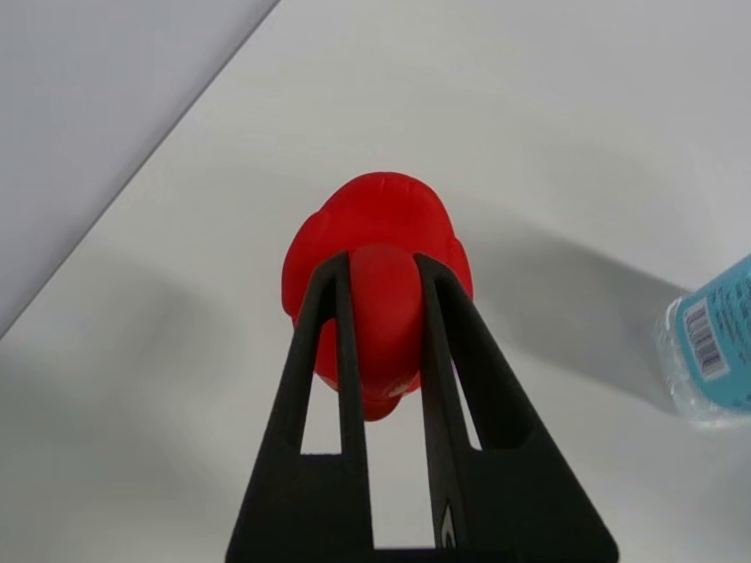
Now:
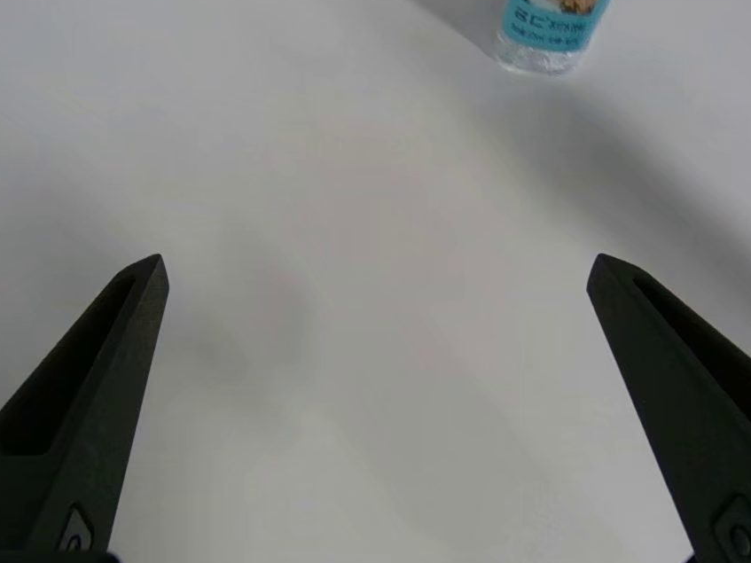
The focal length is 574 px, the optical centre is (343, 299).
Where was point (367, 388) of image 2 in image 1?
out of view
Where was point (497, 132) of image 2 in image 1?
[744, 534]
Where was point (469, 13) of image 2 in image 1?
[606, 347]
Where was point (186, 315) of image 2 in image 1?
out of view
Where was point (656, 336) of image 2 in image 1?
on the gripper
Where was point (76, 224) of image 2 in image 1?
out of view
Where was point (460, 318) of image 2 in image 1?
out of view
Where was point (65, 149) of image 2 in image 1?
out of view
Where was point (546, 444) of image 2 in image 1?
out of view
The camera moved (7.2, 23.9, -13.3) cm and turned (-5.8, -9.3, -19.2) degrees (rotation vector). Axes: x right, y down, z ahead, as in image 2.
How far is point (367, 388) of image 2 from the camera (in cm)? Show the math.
Match in image 1: out of view, so can't triangulate
Depth ≈ 31.4 cm
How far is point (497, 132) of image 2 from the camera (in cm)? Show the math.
Match in image 1: (744, 534)
Lens distortion: small
Corrected for the turn = (744, 534) rotated by (5.8, 9.3, 19.2) degrees = (770, 635)
Shift in y = 635 - 132 = 503 px
Pixels from centre = 635 - 299 = 336 px
Depth = (focal length * move down - pixels from centre * move ahead) / shift = (574 * 23.9 - 336 * (-13.3)) / 503 = (13718.6 - (-4468.8)) / 503 = 18187.4 / 503 = 36.2 cm
